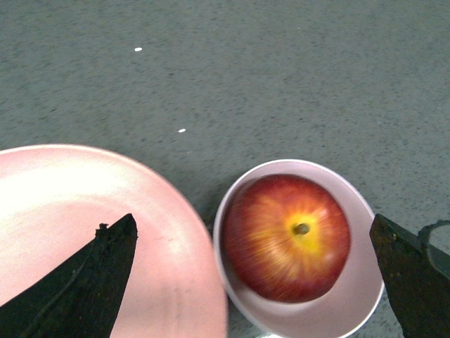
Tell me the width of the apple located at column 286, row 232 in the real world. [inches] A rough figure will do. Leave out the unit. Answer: 3
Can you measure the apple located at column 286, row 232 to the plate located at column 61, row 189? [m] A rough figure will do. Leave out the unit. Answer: 0.16
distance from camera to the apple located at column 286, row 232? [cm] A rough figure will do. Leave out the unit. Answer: 16
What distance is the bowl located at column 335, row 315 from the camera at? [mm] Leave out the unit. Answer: 182
